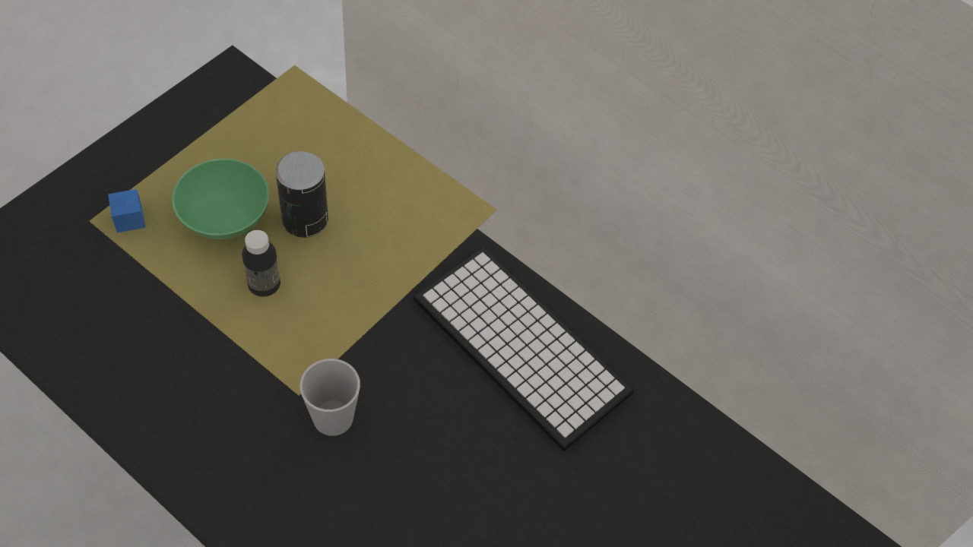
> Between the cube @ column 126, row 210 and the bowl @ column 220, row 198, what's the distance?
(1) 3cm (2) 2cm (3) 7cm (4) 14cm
(4)
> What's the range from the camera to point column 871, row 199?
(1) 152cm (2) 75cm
(1)
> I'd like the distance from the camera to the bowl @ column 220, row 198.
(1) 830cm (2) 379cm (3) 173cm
(3)
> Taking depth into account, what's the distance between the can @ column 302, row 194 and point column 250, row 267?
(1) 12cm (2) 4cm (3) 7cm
(1)
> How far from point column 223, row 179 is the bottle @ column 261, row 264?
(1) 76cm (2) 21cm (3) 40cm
(2)
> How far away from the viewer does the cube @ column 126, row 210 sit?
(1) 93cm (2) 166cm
(2)
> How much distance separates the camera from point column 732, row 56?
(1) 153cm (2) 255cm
(1)
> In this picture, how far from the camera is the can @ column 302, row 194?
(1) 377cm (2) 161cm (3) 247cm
(2)
